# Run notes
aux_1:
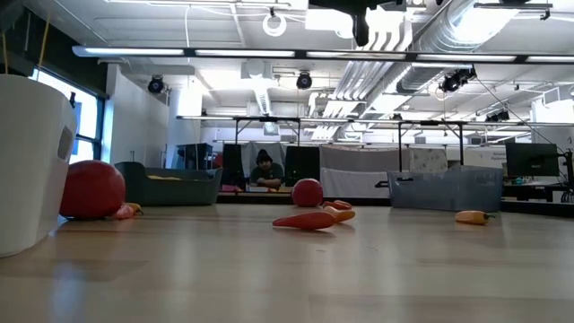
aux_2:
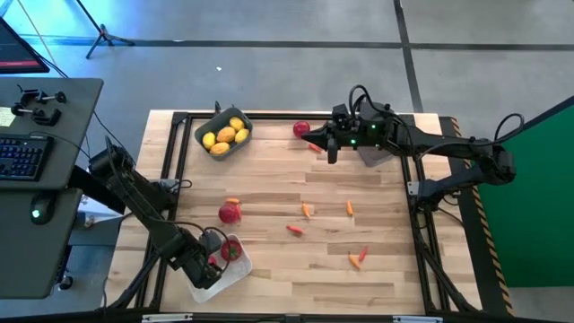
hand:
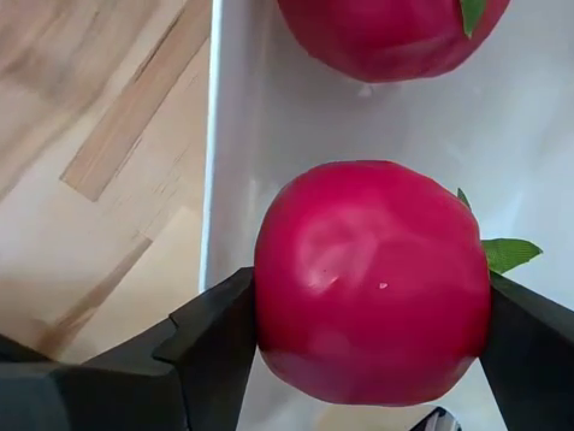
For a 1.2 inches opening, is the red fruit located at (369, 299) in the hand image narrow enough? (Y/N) N.
